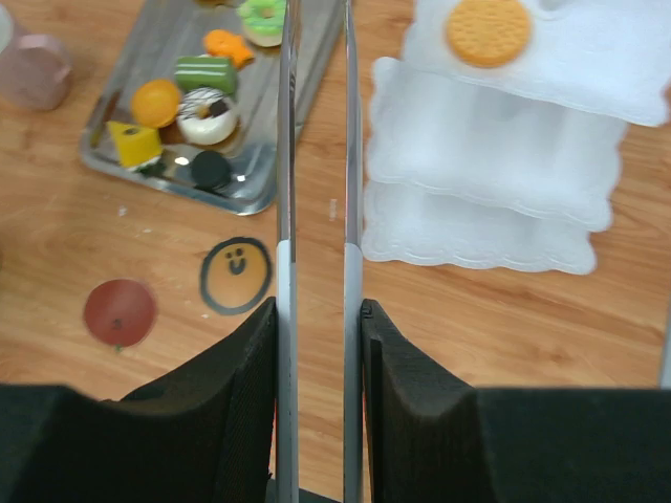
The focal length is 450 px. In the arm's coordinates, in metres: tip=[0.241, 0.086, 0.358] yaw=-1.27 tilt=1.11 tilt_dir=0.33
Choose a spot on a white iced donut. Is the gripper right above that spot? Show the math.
White iced donut: at (208, 114)
Spot straight below the gripper: (357, 343)
Error right in the picture: about -0.171 m
Error up in the picture: about 0.261 m
Picture right, in the arm's axes = (cos(yaw), sin(yaw)) = (cos(-1.27), sin(-1.27)) = (0.296, -0.955)
Picture up, in the arm's axes = (-sin(yaw), cos(yaw)) = (0.955, 0.296)
Move = error right * picture right + error up * picture up = -0.171 * (0.296, -0.955) + 0.261 * (0.955, 0.296) = (0.199, 0.241) m
Goal = tip + move = (0.241, 0.086) + (0.199, 0.241) = (0.440, 0.327) m
Distance to move = sqrt(0.199^2 + 0.241^2) = 0.313 m
Lined up (within 0.02 m)? 0.313 >= 0.02, so no
